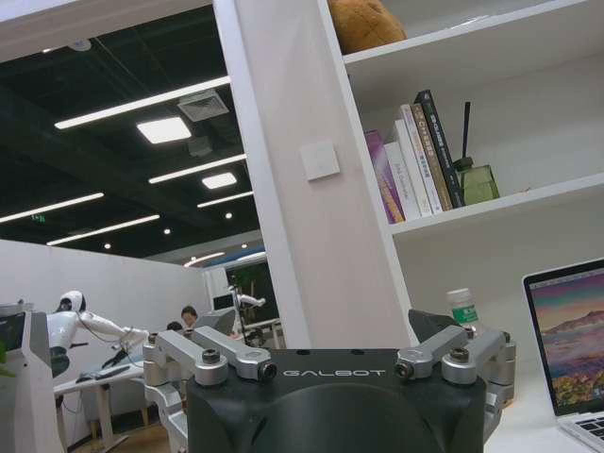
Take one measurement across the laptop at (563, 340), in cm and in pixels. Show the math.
Physical span ≈ 21.7 cm
Edges: (563, 268), (563, 427)
Span in pixels = 427 − 268 = 159 px
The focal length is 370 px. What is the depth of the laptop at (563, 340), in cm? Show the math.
Distance from the camera = focal length × physical span / span in pixels = 370 × 21.7 / 159 = 50.5 cm
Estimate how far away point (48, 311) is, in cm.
358.3
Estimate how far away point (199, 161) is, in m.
5.99
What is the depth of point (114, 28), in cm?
119.7
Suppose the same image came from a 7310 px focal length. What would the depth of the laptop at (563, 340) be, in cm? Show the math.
Distance from the camera = focal length × physical span / span in pixels = 7310 × 21.7 / 159 = 997.7 cm
